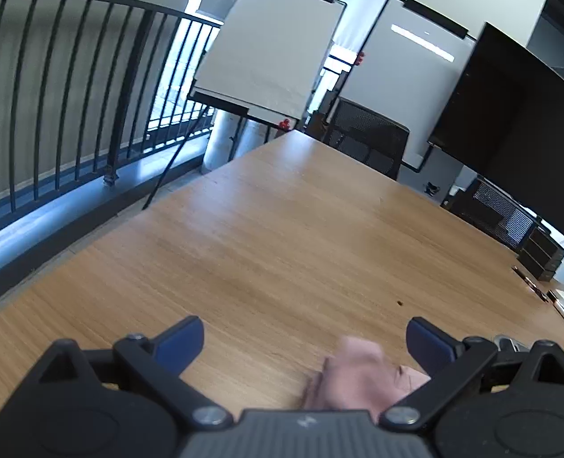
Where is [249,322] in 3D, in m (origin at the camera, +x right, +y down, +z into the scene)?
(-0.024, 0.067, 0.230)

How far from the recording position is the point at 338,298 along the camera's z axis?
29.4 centimetres

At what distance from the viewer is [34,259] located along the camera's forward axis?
79.4 cm

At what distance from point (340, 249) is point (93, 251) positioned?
0.262 metres

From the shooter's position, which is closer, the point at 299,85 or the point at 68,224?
the point at 68,224

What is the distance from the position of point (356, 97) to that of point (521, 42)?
37.22 inches

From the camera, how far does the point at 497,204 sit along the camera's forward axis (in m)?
1.353

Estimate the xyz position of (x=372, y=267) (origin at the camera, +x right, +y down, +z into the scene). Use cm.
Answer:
(10.3, 4.4, 36.8)

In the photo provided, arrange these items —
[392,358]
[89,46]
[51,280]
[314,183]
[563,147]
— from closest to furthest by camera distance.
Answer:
[51,280] < [392,358] < [314,183] < [89,46] < [563,147]

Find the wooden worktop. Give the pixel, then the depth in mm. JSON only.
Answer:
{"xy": [284, 233], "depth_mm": 356}

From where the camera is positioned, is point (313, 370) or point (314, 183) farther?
point (314, 183)

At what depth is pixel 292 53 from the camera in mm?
1314

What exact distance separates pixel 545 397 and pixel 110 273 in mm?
245

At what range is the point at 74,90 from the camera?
33.35 inches

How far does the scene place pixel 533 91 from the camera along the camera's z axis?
1.051m

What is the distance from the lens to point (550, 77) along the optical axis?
992 mm

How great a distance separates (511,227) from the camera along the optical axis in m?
1.369

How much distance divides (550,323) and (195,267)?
60.1 cm
